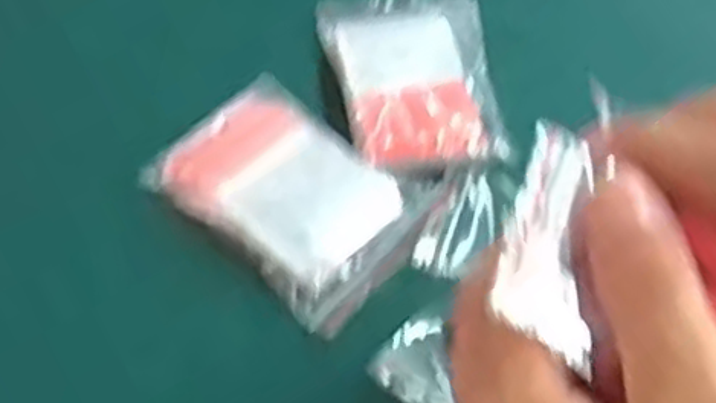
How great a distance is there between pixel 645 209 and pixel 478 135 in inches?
7.89

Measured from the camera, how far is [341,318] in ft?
1.214

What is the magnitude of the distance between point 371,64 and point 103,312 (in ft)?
0.515

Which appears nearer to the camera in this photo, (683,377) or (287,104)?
(683,377)

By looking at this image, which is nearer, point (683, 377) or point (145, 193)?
point (683, 377)

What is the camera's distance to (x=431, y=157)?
1.314ft

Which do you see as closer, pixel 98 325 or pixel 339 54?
pixel 98 325

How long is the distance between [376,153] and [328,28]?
0.090m

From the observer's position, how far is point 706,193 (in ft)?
0.695

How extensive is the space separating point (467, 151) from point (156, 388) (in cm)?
15.6

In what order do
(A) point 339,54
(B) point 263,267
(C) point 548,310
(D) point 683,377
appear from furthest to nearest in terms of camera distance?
(A) point 339,54
(B) point 263,267
(C) point 548,310
(D) point 683,377

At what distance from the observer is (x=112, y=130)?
46.2 cm

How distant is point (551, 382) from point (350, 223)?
7.60 inches

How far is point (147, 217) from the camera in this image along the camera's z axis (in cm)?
41.7

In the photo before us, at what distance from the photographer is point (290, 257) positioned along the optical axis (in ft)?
1.263

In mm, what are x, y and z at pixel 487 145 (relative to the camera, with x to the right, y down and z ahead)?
(55, -24, 405)

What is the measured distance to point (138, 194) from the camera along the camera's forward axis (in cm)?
42.7

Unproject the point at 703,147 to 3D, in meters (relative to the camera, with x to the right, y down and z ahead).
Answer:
(0.078, -0.012, 0.214)

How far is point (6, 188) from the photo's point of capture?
0.446 metres

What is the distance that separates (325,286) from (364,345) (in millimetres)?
29

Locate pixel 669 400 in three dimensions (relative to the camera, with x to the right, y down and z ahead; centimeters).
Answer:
(6.1, 3.9, 18.9)

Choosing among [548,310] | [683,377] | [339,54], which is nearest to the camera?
[683,377]

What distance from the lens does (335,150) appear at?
406mm
